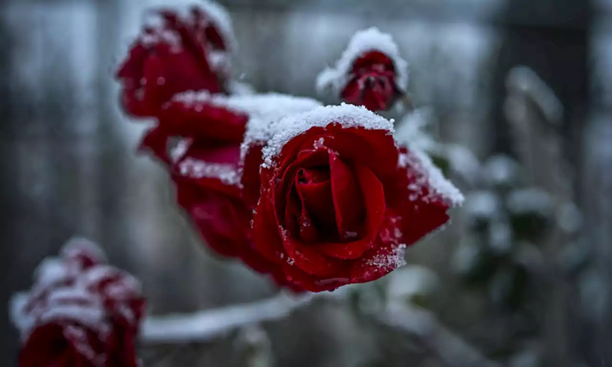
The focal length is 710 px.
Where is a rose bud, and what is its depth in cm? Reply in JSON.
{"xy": [168, 61], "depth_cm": 30.4}
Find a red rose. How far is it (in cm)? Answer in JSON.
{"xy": [341, 198], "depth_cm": 21.4}
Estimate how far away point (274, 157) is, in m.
0.216
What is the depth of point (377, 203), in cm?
21.2
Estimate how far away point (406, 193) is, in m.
0.235
